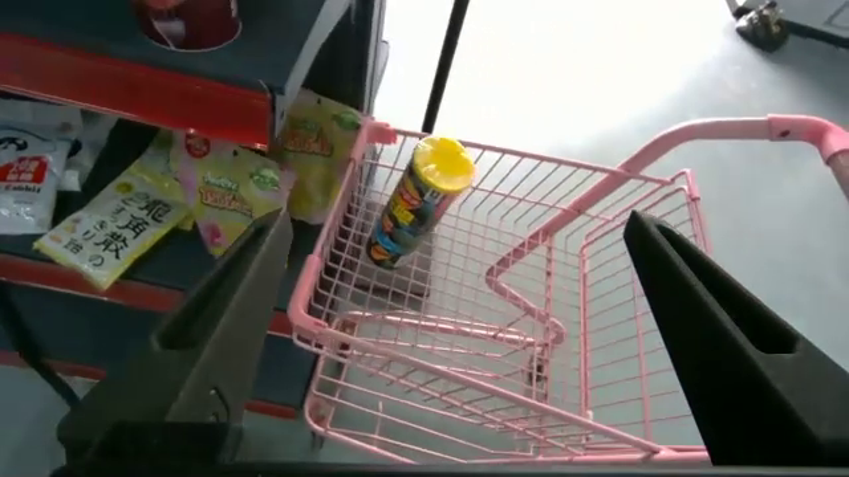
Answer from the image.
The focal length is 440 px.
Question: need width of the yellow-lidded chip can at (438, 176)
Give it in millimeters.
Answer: 60 millimeters

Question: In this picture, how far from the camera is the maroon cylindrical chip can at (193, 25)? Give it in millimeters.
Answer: 284 millimeters

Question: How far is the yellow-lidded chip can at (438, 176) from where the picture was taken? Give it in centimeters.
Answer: 45 centimeters

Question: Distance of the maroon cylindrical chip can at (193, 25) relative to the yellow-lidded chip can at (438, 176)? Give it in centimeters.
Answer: 25 centimeters

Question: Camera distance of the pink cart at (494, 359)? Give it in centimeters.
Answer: 117 centimeters

